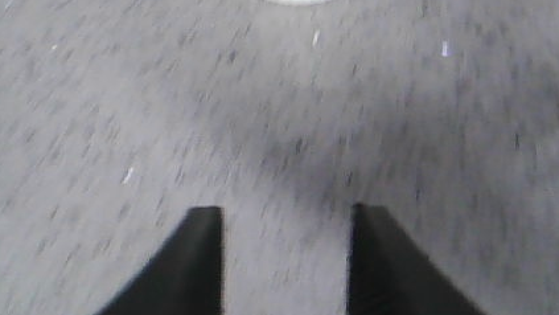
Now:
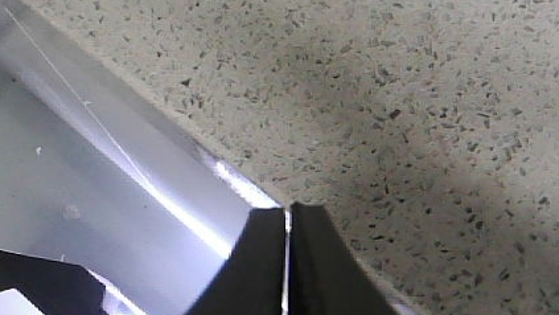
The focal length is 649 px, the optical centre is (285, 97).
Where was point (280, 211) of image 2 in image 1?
on the gripper
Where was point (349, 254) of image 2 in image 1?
on the gripper
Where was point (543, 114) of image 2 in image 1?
out of view
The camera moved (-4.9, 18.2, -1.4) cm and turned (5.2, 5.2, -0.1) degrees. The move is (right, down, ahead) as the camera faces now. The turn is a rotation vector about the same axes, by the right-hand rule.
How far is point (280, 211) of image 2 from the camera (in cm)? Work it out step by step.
Match in image 1: it moves with the camera, so can't triangulate
Depth ≈ 11.1 cm
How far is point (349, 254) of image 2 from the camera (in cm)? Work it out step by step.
Match in image 1: it moves with the camera, so can't triangulate
Depth ≈ 9.4 cm
